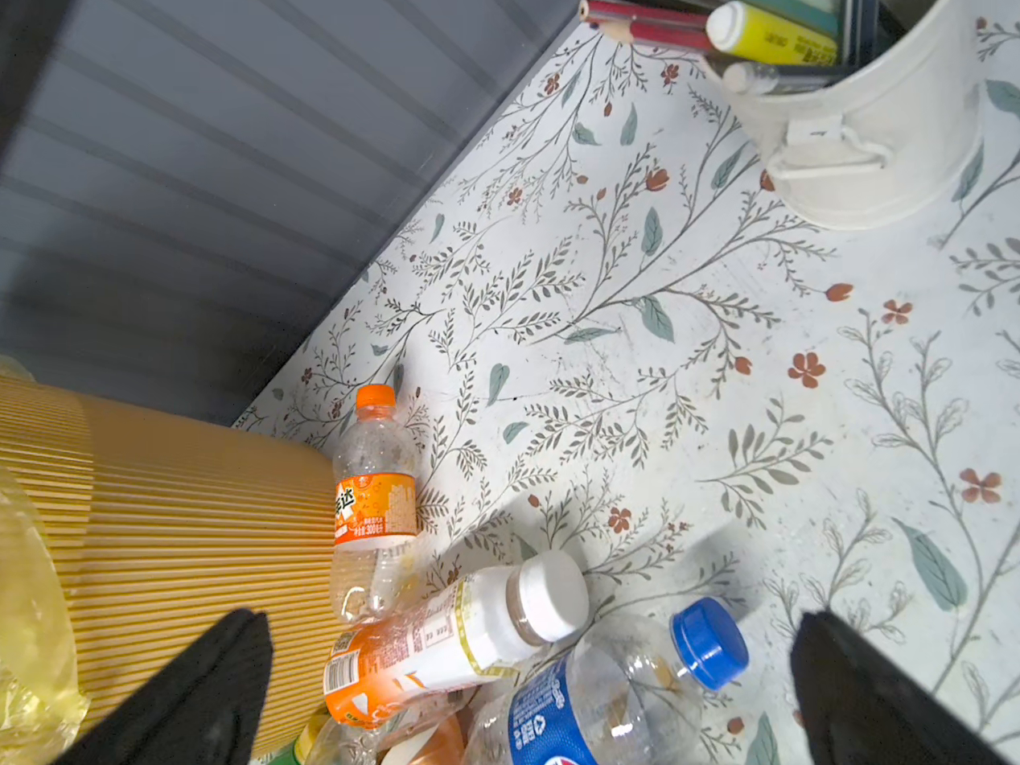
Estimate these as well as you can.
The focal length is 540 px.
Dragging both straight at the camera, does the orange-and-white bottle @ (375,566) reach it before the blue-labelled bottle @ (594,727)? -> no
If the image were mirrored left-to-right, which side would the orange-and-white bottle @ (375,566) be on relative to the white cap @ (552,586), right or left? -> right
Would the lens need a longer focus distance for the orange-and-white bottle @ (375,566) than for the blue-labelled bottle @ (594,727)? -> yes
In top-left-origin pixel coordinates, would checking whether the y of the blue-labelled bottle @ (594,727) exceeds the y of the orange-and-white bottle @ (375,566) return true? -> yes
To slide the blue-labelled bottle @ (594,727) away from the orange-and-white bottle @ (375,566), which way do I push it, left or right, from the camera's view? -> right
